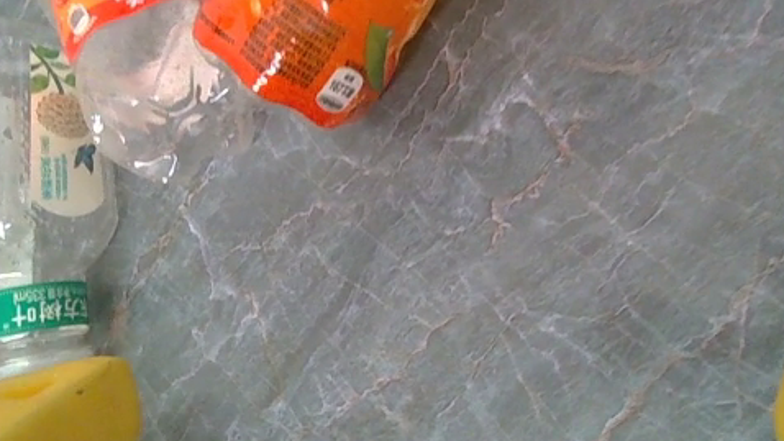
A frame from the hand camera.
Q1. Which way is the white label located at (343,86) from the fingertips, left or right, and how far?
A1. 1.3in left, approximately.

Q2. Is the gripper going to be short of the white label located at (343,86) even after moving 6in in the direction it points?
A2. No.

